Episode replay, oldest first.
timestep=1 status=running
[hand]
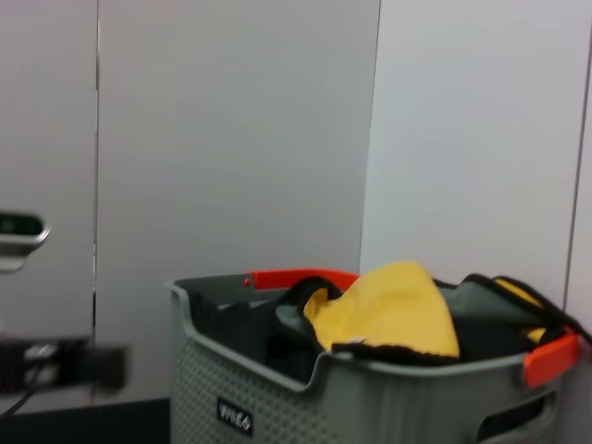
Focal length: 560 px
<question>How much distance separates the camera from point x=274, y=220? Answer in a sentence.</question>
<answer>Along the camera's viewing axis, point x=274, y=220 is 32.5 in out.</answer>
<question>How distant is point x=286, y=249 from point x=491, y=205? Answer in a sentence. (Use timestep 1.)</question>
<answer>As the crow flies, point x=491, y=205 to point x=286, y=249 is 12.5 in.</answer>
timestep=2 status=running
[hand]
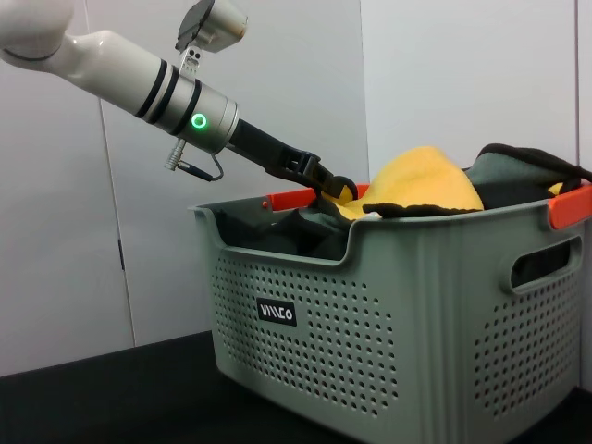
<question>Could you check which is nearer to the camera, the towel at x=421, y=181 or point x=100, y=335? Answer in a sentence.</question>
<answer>Checking the towel at x=421, y=181 against point x=100, y=335, the one with less depth is the towel at x=421, y=181.</answer>
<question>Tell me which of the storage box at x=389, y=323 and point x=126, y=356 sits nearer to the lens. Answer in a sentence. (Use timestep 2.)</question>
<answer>Between the storage box at x=389, y=323 and point x=126, y=356, the one that comes first in depth is the storage box at x=389, y=323.</answer>
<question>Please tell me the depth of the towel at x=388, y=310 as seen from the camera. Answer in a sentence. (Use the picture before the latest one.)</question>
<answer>From where the picture was taken, the towel at x=388, y=310 is about 19.8 in away.</answer>
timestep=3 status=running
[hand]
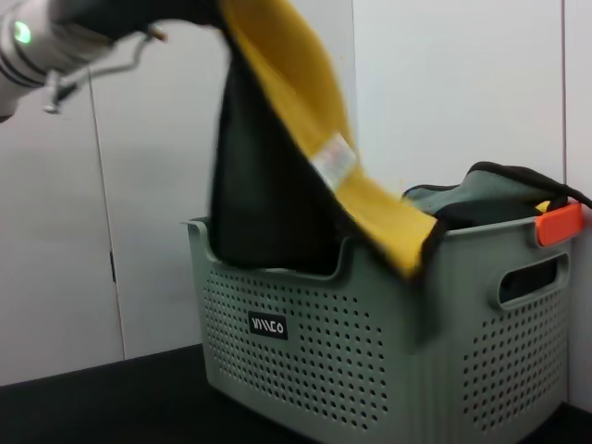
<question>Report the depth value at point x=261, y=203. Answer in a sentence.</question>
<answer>The camera is separated from point x=261, y=203 by 18.1 in.</answer>
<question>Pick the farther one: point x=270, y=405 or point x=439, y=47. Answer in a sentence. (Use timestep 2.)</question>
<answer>Comparing point x=439, y=47 and point x=270, y=405, the more distant object is point x=439, y=47.</answer>
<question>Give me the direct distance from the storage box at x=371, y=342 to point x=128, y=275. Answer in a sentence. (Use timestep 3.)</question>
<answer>Measured point to point, the storage box at x=371, y=342 and point x=128, y=275 are 17.3 in apart.</answer>
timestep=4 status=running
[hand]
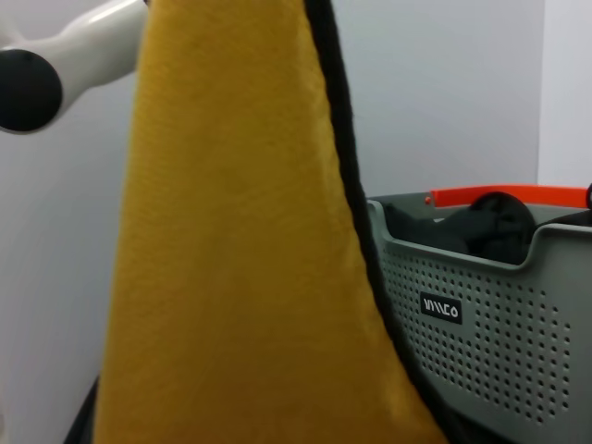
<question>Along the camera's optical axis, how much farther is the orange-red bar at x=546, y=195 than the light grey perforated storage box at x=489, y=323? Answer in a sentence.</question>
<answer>The orange-red bar at x=546, y=195 sits deeper in the scene than the light grey perforated storage box at x=489, y=323, by 9.6 in.</answer>
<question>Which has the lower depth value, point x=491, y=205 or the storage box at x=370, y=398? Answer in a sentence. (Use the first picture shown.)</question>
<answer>Comparing point x=491, y=205 and the storage box at x=370, y=398, the smaller distance from the camera belongs to the storage box at x=370, y=398.</answer>
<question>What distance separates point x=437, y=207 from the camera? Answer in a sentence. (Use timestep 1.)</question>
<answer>Along the camera's viewing axis, point x=437, y=207 is 28.8 in out.</answer>
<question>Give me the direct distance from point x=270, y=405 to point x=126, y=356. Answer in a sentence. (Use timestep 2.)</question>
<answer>Measured in 3D, the distance from point x=270, y=405 to point x=126, y=356 is 10.5 in.</answer>
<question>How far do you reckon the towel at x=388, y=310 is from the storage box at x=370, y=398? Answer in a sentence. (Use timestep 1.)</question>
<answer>The towel at x=388, y=310 and the storage box at x=370, y=398 sit about 5.3 in from each other.</answer>
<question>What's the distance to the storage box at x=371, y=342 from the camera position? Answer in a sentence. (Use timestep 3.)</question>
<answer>Looking through the camera, the storage box at x=371, y=342 is about 17.0 in away.</answer>
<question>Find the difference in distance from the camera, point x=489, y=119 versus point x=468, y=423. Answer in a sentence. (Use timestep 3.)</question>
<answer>Along the optical axis, point x=489, y=119 is offset behind point x=468, y=423 by 9.0 in.</answer>
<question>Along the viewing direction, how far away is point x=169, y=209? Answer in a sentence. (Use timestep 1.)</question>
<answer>From where the picture was taken, point x=169, y=209 is about 29.8 in away.</answer>
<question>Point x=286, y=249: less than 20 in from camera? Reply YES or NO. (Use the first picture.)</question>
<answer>NO.</answer>
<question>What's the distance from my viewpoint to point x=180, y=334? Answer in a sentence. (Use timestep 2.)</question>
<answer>The camera is separated from point x=180, y=334 by 31.5 in.</answer>
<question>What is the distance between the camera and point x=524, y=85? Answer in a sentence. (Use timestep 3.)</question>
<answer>The estimated depth of point x=524, y=85 from the camera is 23.9 in.</answer>
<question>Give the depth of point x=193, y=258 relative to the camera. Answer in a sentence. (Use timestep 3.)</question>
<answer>Relative to the camera, point x=193, y=258 sits at a depth of 24.2 in.</answer>
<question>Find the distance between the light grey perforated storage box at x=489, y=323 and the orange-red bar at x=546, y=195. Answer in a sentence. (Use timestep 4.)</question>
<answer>Going straight from the light grey perforated storage box at x=489, y=323 to the orange-red bar at x=546, y=195 covers 12.2 in.</answer>
